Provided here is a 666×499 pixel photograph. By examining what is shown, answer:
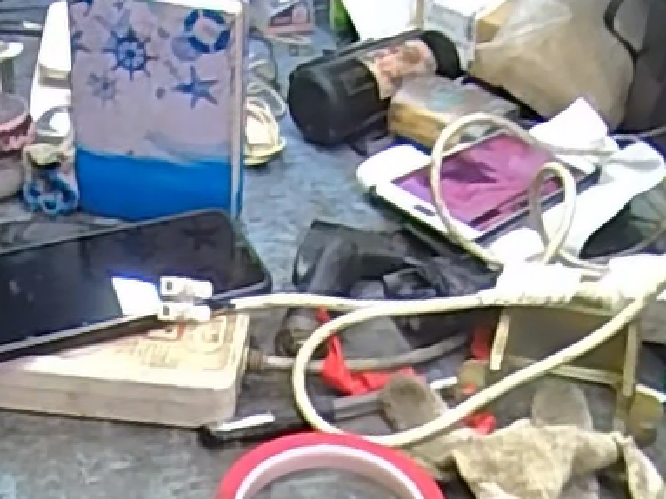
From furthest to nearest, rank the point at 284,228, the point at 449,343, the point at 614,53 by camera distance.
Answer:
the point at 614,53 → the point at 284,228 → the point at 449,343

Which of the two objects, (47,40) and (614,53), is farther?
(47,40)

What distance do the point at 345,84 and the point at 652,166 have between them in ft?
0.74

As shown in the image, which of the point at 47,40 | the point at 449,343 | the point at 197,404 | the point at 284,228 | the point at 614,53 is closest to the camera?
the point at 197,404

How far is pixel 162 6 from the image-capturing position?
0.55m

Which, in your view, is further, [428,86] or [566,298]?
[428,86]

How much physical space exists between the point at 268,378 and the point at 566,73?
34.6 cm

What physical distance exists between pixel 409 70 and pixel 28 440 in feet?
1.35

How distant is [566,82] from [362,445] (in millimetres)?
366

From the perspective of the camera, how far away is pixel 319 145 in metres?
0.74

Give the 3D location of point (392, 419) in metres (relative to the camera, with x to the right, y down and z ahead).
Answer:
(0.028, 0.082, 0.489)

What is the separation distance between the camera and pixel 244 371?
19.71 inches

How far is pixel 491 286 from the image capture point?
0.52 m

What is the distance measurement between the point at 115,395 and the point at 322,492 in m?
0.11

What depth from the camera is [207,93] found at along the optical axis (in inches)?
22.31

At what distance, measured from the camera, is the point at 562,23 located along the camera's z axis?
71.7 cm

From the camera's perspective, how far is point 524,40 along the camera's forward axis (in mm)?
715

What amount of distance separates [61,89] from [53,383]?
33.8 centimetres

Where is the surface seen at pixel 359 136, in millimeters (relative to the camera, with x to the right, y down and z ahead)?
(19, -83, 737)

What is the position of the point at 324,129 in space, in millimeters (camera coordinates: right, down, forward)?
(-6, -88, 736)

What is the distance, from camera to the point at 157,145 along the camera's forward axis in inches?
23.40

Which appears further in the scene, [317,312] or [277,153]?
[277,153]

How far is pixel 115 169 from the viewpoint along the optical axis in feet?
2.04
